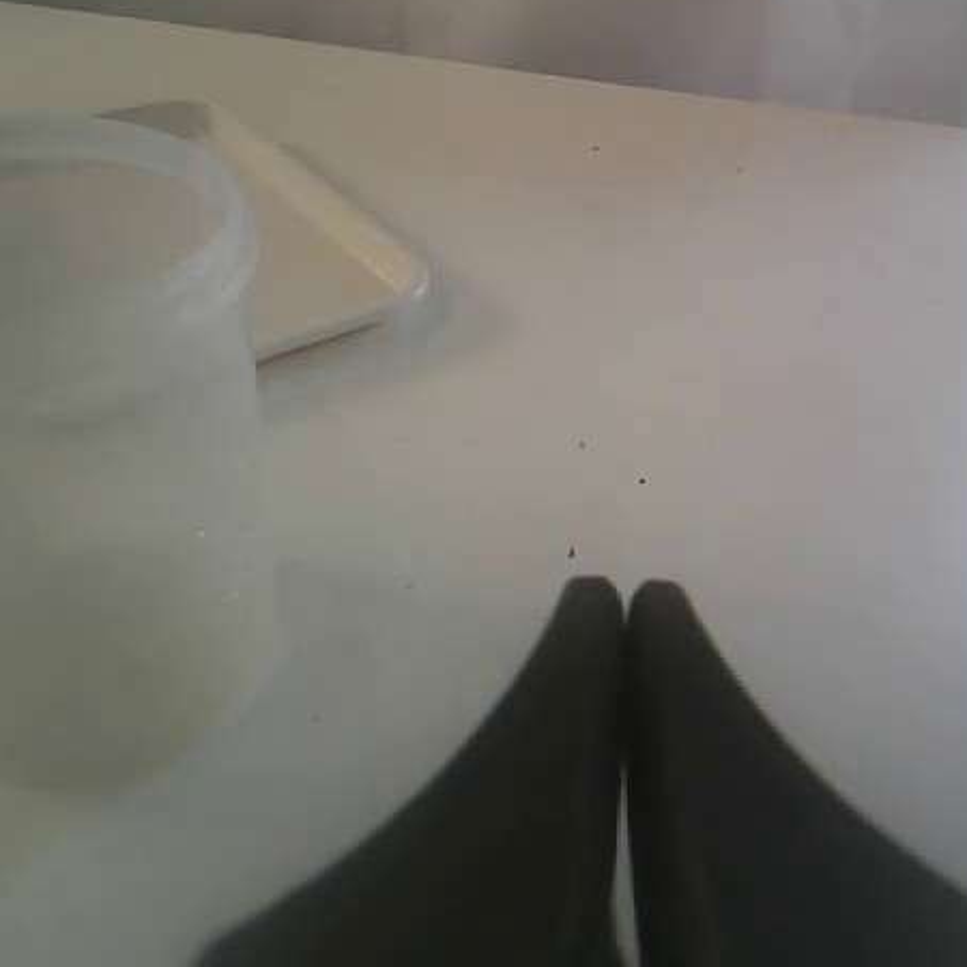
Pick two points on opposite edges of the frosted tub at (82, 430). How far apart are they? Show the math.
Real size ≈ 14.2 cm
Opposite edges: (100, 121), (100, 791)
Size in pixels = 791 − 121 = 670 px
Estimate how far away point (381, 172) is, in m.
0.49
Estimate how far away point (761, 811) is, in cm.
7.4
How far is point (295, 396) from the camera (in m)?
0.35
